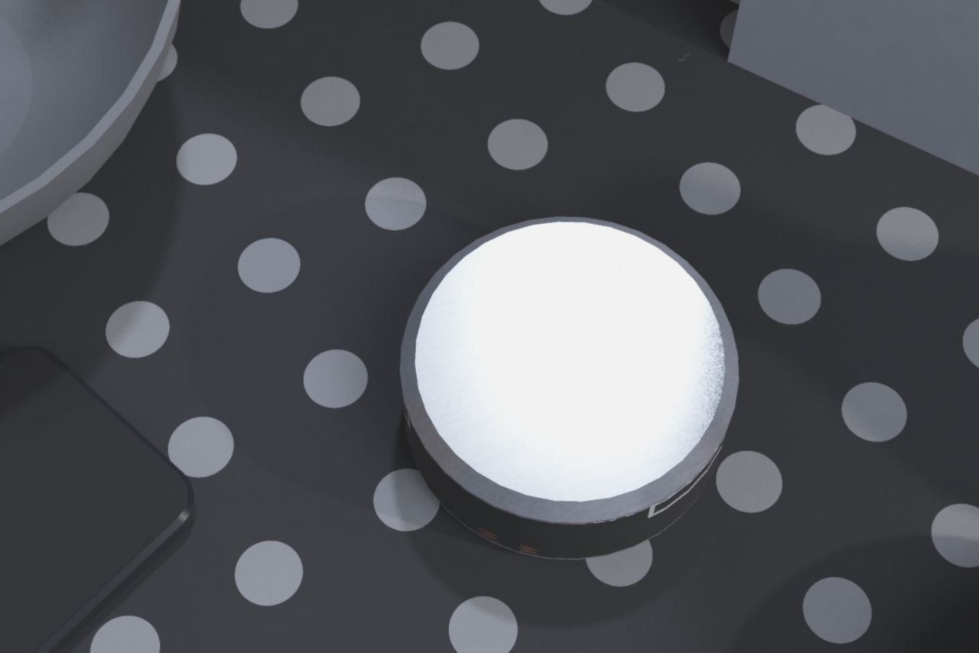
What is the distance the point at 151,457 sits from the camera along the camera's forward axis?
0.45 meters

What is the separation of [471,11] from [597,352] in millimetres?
140

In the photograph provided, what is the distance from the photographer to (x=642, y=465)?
0.41m

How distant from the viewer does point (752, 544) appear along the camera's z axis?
443mm

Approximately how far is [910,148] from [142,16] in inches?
8.74

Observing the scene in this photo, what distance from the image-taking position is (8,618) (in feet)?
1.40

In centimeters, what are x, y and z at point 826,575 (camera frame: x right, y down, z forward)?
(8.6, 6.4, 43.9)

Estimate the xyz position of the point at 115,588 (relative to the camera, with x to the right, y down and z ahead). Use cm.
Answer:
(-9.4, 6.6, 43.2)

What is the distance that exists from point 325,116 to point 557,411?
0.13 meters

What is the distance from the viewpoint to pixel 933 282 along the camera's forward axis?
478mm

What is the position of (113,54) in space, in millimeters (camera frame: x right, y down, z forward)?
(-107, -77, 491)

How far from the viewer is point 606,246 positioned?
442 millimetres

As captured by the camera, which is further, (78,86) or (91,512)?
(78,86)

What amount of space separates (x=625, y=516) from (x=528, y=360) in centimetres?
4.6

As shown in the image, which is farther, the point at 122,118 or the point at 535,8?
the point at 535,8

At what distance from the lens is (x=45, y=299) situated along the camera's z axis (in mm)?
475

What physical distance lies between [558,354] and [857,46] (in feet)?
0.42

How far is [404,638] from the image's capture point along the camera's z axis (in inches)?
17.00

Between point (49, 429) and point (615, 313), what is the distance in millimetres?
150

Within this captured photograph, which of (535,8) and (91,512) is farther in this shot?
(535,8)

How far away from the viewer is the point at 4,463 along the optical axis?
44.4cm
